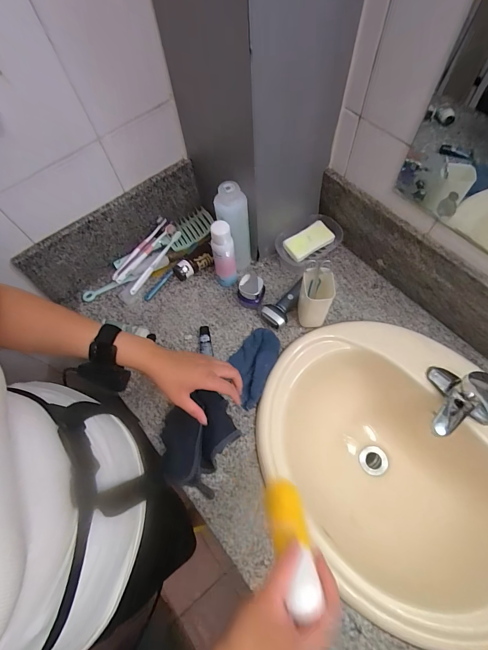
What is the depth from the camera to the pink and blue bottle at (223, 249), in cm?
67.4
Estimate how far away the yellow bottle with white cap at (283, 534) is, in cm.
35.9
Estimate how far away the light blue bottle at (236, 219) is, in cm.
66.7
